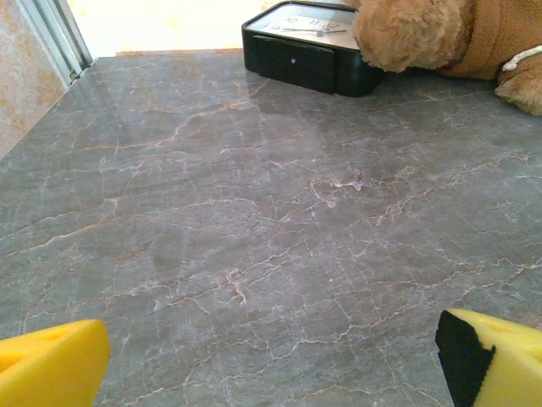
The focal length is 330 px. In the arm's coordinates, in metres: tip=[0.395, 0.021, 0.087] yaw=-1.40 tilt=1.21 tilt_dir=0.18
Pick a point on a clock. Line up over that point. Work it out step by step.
Clock: at (300, 42)
Where the gripper would land: (278, 397)
Error right in the image: about 0.025 m
Error up in the image: about 0.276 m
Image right, in the arm's axes = (cos(yaw), sin(yaw)) = (cos(-1.40), sin(-1.40)) = (0.170, -0.985)
Image up, in the arm's axes = (-sin(yaw), cos(yaw)) = (0.985, 0.170)
Move = error right * image right + error up * image up = 0.025 * (0.170, -0.985) + 0.276 * (0.985, 0.170) = (0.276, 0.022) m
New position = tip + move = (0.395, 0.021) + (0.276, 0.022) = (0.671, 0.043) m
Distance to move = sqrt(0.276^2 + 0.022^2) = 0.277 m
Lined up already (within 0.02 m)? 0.277 >= 0.02, so no
